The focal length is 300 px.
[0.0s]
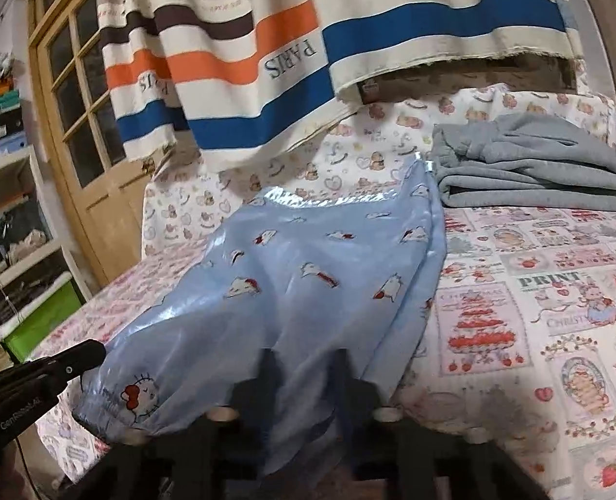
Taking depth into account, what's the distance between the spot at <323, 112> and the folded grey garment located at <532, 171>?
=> Best guess: 14.7 inches.
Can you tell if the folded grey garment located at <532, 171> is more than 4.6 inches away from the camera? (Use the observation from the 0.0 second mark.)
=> Yes
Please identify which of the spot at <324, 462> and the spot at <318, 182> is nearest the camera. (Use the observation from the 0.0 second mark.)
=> The spot at <324, 462> is closer to the camera.
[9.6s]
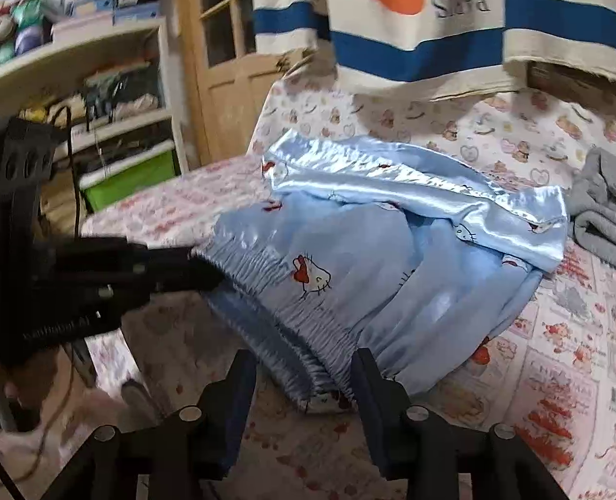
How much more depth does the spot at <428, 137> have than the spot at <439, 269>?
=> 13.0 inches farther.
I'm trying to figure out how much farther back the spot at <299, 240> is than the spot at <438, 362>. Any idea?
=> That's about 2.1 inches.
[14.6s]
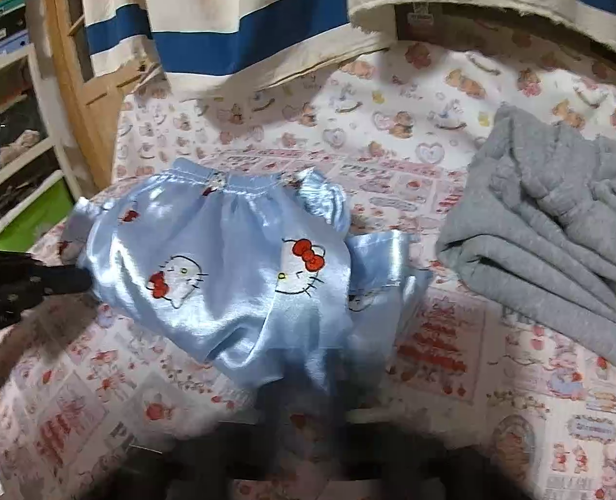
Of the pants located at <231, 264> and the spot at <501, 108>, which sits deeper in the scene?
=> Probably the spot at <501, 108>.
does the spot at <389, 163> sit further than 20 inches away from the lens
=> No
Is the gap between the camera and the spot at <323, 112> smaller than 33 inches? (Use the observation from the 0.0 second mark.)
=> Yes
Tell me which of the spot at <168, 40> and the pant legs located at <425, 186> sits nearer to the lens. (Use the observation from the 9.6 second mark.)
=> Should be the pant legs located at <425, 186>.
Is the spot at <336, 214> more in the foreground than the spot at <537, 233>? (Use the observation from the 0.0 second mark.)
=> No
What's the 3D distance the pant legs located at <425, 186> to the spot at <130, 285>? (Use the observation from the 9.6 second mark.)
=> Around 8.5 inches, point to point.
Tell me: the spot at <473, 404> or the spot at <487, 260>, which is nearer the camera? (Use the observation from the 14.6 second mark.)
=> The nearer one is the spot at <473, 404>.
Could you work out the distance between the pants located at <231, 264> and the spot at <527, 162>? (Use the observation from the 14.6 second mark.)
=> Just about 8.5 inches.
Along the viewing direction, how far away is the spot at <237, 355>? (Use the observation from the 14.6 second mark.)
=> Depth: 4.8 inches.
